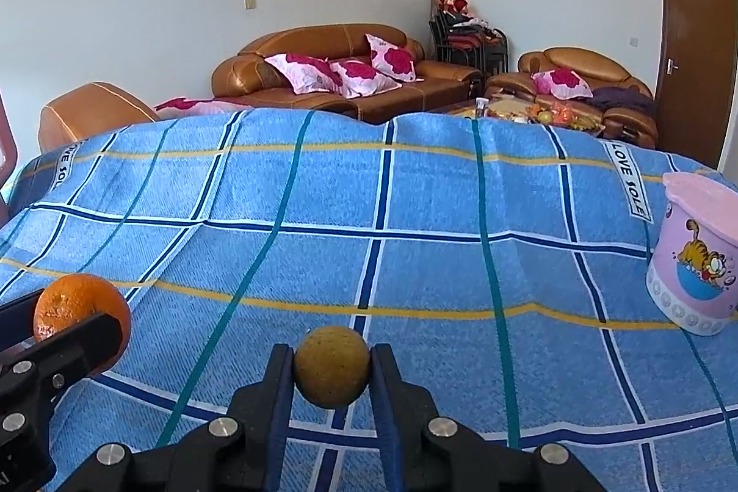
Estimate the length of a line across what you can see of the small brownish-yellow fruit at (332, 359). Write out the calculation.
Real size: about 2.6 cm
Opposite edges: (332, 326), (332, 409)
Size in the image = 409 - 326 = 83 px
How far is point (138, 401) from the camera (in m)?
0.163
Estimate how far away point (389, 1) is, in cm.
297.2
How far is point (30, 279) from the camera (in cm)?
25.5
